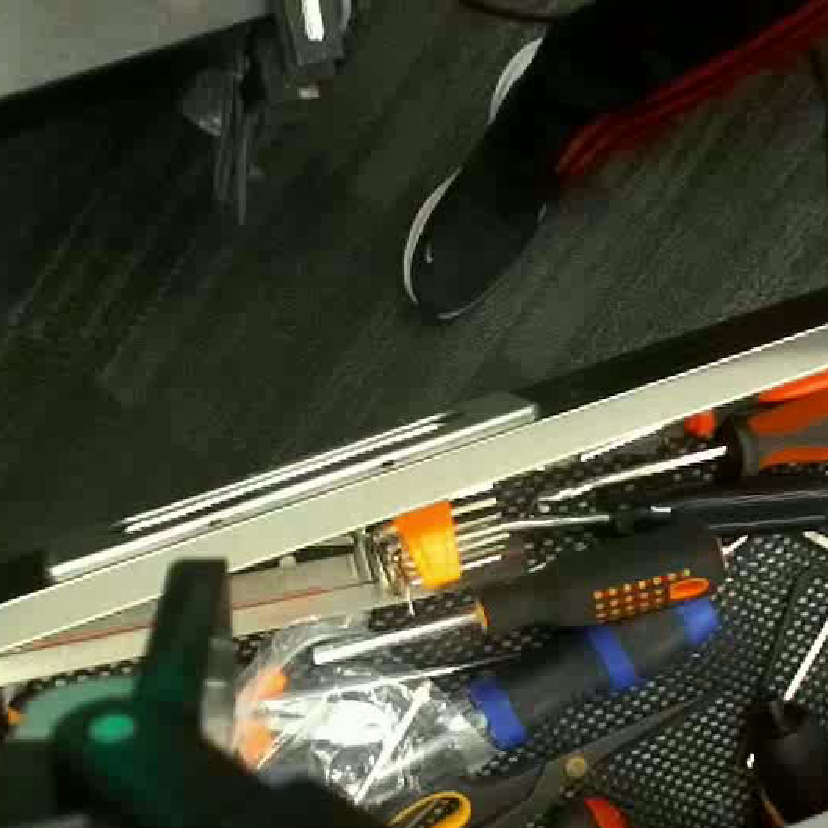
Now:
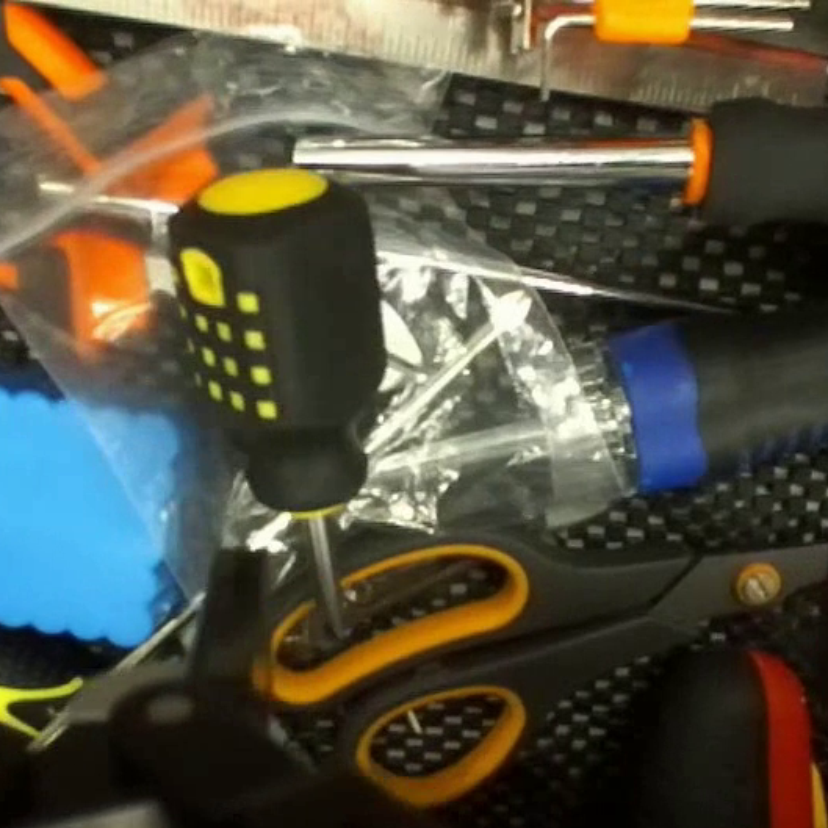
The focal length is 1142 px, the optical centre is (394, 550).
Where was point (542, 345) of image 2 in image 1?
[438, 703]
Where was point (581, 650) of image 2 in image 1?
[506, 823]
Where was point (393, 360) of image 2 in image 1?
[379, 726]
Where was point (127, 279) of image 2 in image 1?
[266, 734]
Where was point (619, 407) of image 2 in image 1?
[479, 717]
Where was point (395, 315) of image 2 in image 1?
[375, 708]
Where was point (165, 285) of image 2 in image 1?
[280, 730]
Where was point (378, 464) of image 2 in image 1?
[387, 771]
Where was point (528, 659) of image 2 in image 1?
out of view
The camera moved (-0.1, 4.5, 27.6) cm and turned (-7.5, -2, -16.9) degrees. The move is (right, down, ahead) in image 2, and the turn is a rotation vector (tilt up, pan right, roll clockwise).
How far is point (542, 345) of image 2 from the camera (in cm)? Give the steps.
Match in image 1: (438, 703)
Lens distortion: small
Without the rotation = (438, 703) rotated by (7.5, 2, 16.9) degrees = (453, 567)
Shift in y = 567 - 345 = 222 px
Pixels from centre = 567 - 550 = 17 px
Depth = (focal length * move down - pixels from centre * move ahead) / shift = (1142 * 4.5 - 17 * 27.6) / 222 = (5139 - 469.2) / 222 = 4669.8 / 222 = 21.0 cm
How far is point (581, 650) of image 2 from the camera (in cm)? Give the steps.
Match in image 1: (506, 823)
Lens distortion: small
Without the rotation = (506, 823) rotated by (7.5, 2, 16.9) degrees = (482, 697)
Shift in x = 482 - 581 = -99 px
Pixels from centre = 482 - 394 = 88 px
Depth = (focal length * move right - pixels from centre * move ahead) / shift = (1142 * (-0.1) - 88 * 27.6) / (-99) = (-114.2 - 2428.8) / (-99) = -2543 / (-99) = 25.7 cm
